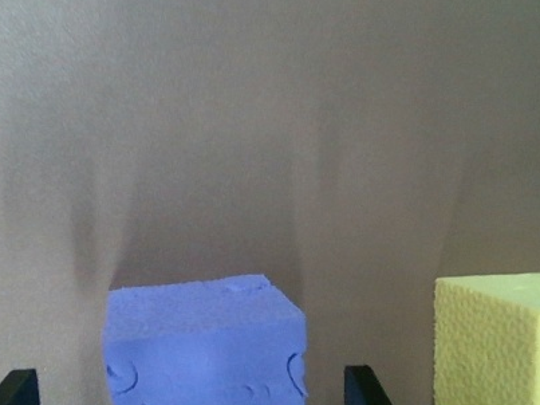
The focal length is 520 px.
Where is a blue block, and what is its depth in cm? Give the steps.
Pixel: (204, 364)
Endpoints: (113, 403), (302, 388)
Apparent size = √((302 - 113)² + (403 - 388)²) = 190 px
Physical size ≈ 5.1 cm
Depth = focal length × physical size / apparent size = 520 × 5.1 / 190 = 14.0 cm
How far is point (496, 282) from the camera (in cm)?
21.1
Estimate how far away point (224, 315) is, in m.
0.15
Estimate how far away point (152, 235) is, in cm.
20.1
